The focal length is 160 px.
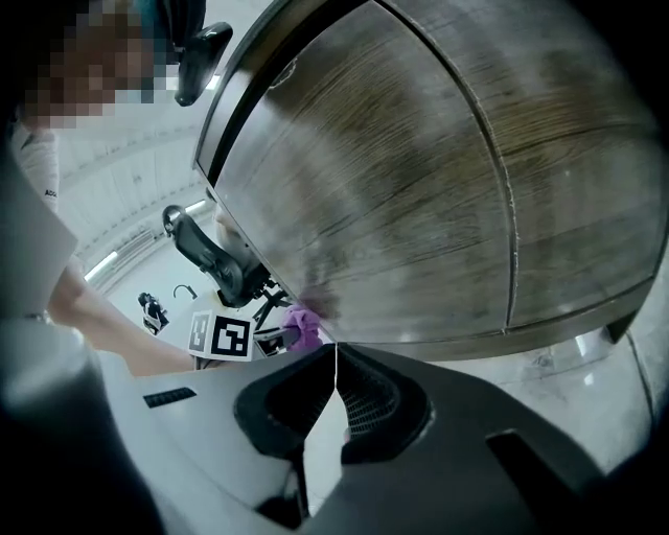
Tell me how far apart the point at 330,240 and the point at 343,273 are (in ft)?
0.183

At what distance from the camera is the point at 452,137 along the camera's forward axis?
94mm

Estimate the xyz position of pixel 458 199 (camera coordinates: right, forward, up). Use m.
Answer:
(0.116, 0.121, 0.062)

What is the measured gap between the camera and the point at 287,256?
0.269 m

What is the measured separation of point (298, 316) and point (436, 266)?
0.829ft

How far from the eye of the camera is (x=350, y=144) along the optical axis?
0.133 metres

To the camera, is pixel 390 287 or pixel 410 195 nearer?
pixel 410 195

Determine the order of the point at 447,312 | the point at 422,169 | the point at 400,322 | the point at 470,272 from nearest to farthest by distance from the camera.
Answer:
the point at 422,169
the point at 470,272
the point at 447,312
the point at 400,322

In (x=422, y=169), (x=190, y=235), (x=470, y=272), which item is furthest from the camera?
(x=190, y=235)

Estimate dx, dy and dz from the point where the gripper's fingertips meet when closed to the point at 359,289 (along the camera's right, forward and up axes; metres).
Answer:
(0.043, 0.141, 0.013)

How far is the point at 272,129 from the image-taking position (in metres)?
0.147

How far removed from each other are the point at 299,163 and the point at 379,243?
13.6 cm

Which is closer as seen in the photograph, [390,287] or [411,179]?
[411,179]

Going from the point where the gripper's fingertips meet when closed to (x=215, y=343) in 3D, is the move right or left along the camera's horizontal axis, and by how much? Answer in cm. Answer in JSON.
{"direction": "left", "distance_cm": 14.4}

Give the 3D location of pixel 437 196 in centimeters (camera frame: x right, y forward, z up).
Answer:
(9.7, 12.9, 6.5)

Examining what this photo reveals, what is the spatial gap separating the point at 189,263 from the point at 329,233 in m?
4.957

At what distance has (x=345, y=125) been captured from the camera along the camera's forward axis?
12.3 cm

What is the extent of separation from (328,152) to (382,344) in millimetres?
357

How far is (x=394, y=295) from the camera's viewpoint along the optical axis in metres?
0.223

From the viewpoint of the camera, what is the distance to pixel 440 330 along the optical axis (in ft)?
0.739

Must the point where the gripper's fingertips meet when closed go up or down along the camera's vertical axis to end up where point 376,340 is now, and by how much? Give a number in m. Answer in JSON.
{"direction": "down", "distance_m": 0.109}

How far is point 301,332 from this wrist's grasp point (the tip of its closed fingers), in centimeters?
23.1

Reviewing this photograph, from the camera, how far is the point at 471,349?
0.217 metres

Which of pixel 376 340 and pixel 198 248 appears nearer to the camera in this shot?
pixel 376 340

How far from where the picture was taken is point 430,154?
11.1 centimetres

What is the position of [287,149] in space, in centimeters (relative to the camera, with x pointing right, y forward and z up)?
(-5.7, 15.8, 13.6)

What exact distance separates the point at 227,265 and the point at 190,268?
3.959 meters
